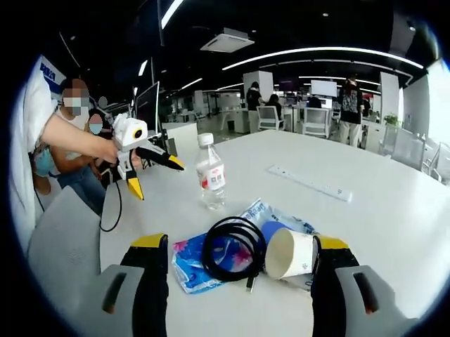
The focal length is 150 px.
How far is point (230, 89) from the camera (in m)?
5.00
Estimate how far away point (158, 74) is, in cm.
357.4
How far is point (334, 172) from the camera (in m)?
0.45
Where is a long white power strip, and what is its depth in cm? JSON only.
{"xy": [338, 193], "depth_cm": 34.2}
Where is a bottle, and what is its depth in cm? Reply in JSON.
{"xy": [209, 165], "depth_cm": 29.0}
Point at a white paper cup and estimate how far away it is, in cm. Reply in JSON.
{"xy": [290, 249], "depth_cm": 14.1}
